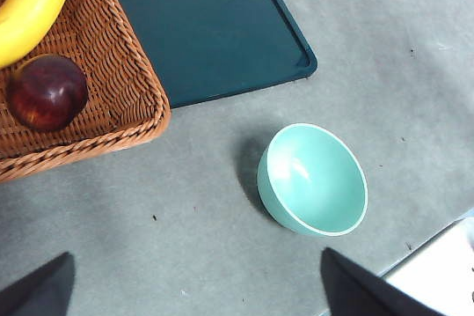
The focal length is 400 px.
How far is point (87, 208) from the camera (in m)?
0.352
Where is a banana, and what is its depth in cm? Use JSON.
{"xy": [3, 19], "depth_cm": 33.6}
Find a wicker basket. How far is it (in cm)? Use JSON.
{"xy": [127, 67], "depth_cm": 37.2}
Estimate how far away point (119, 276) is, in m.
0.339
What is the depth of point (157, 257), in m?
0.359
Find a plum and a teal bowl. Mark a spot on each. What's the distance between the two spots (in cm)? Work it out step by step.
Plum: at (47, 91), depth: about 31.2 cm
Teal bowl: at (312, 179), depth: about 45.7 cm
Gap in the image plane: about 25.8 cm
Depth gap = 45.7 - 31.2 = 14.5 cm
Total distance = sqrt(gap in the image plane^2 + depth gap^2) = sqrt(25.8^2 + 14.5^2) = 29.6 cm
